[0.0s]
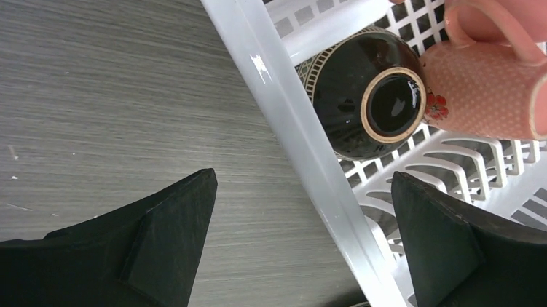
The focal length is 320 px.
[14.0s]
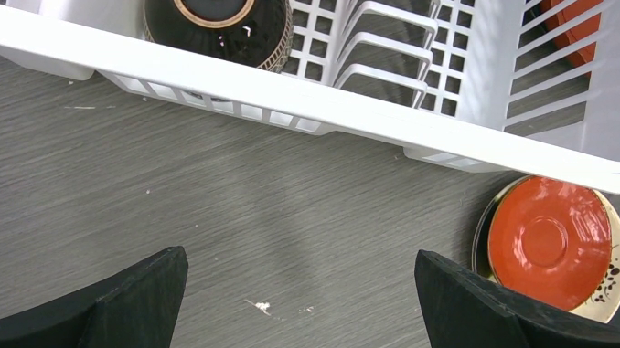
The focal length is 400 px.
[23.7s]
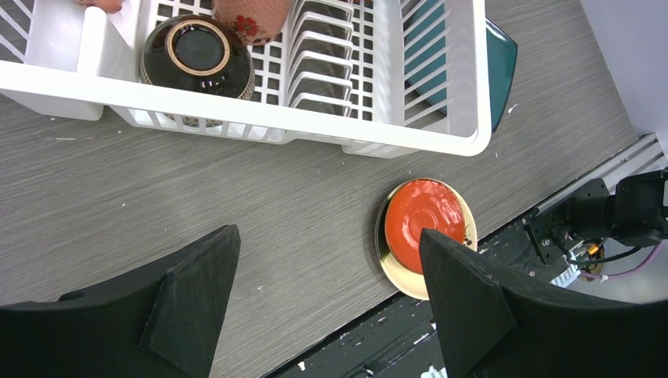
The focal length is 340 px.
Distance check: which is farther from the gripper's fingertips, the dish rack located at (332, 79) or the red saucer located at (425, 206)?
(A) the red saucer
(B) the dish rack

(A)

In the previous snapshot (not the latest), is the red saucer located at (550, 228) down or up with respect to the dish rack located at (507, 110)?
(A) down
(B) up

(A)

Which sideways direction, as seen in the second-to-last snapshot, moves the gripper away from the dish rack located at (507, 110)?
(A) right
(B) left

(B)

